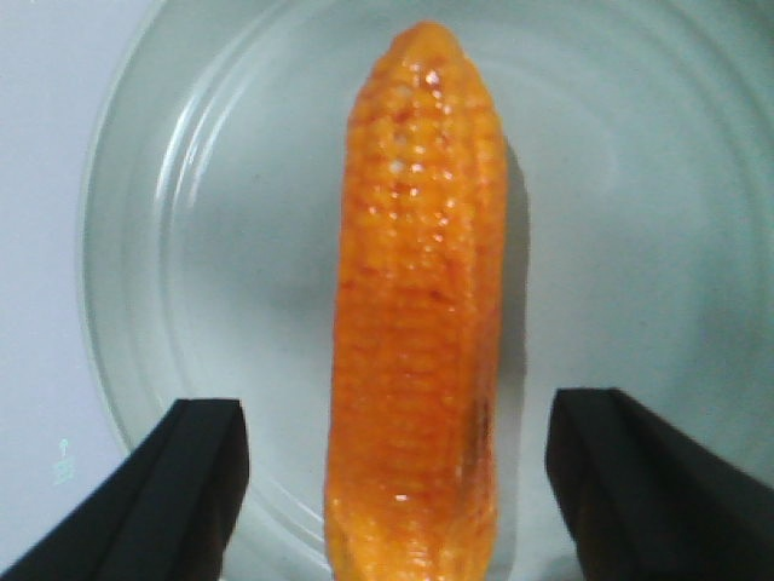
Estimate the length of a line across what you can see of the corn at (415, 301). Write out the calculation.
True size: about 3.6 cm
Opposite edges: (336, 299), (499, 305)
Apparent size = sqrt((499 - 336)^2 + (305 - 299)^2) = 163 px
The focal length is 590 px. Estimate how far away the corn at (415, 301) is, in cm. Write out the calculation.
Depth = focal length * true size / apparent size = 590 * 3.6 / 163 = 13.0 cm
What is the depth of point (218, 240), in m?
0.181
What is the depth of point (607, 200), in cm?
14.4
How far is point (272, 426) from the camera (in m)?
0.182
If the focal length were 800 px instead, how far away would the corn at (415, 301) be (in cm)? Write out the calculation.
Depth = focal length * true size / apparent size = 800 * 3.6 / 163 = 17.7 cm
